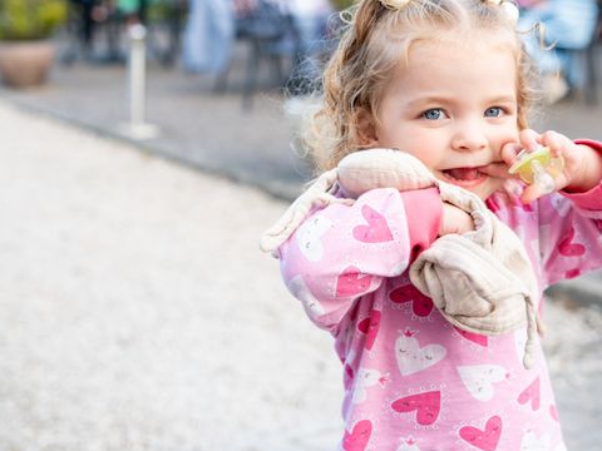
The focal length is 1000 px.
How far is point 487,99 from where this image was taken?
1.50 m

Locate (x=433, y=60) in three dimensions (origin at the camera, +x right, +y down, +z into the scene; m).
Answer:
(0.20, -0.25, 1.49)

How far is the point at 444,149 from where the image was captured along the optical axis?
150 centimetres

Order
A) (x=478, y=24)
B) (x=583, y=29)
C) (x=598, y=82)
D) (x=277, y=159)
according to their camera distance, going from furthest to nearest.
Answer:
1. (x=598, y=82)
2. (x=583, y=29)
3. (x=277, y=159)
4. (x=478, y=24)

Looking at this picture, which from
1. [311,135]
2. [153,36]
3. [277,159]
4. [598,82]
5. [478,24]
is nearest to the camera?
[478,24]

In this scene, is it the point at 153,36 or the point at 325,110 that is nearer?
the point at 325,110

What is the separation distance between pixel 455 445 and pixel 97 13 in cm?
1368

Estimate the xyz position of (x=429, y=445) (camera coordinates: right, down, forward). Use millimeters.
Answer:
(206, 352, 1611)

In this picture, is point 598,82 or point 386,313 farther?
point 598,82

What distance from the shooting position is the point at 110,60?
46.8 ft

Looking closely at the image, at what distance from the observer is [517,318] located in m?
1.43

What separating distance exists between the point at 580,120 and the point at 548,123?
1.12ft

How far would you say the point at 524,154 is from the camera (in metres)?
1.48

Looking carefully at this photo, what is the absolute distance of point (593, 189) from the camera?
5.10ft

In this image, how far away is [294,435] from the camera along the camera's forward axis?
10.9 feet

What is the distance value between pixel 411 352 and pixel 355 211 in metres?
0.32

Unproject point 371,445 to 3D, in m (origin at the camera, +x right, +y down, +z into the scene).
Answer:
(0.11, 0.35, 1.62)

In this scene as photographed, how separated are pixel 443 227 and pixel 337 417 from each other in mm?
2133

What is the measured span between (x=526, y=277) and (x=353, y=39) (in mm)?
478

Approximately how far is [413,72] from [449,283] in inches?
13.3

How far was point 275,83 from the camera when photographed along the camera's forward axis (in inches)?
442

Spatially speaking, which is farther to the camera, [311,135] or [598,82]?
[598,82]

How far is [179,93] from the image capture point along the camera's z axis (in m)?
11.2
